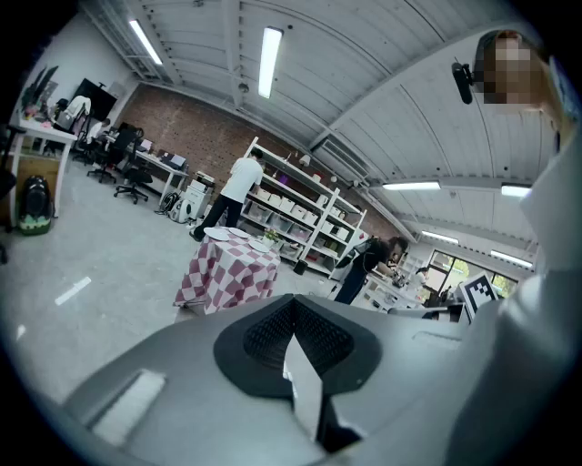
Query: Of the two, the spot at column 314, row 207 and the spot at column 172, row 237, which one is farther back?
Result: The spot at column 314, row 207 sits farther back.
Query: For this image, determine the depth of the spot at column 200, row 193. (in m)
Result: Close to 2.25 m.
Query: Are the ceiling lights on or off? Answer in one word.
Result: On
Query: What distance is the checked table seen at column 222, row 272 from the camera at? (in m)
Result: Around 0.61 m.
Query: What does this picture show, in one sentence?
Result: It shows a fisheye view of a large workshop-like office, with a cloth-covered table, shelving and several people, seen past a gripper at the bottom.
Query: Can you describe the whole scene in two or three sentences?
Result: A wide, tilted fisheye view shows a bright room with a pale floor, a brick wall and a white ceiling with strip lights. Desks and office chairs are on the left, white shelves full of containers stand in the middle near a table with a checked cloth, and windows are on the right. Two people are standing in the room, and another person with a blurred face is close to the camera at the upper right.
